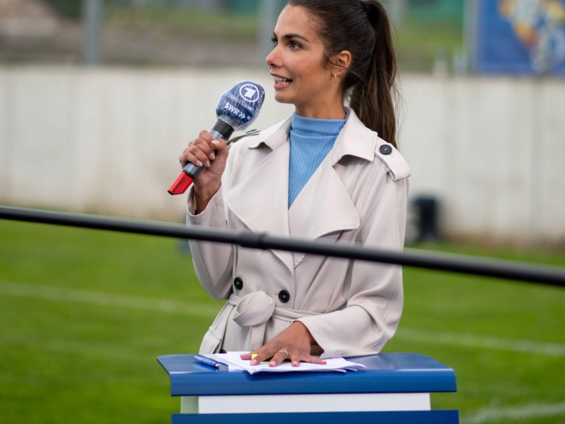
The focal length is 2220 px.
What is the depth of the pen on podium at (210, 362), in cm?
590.4
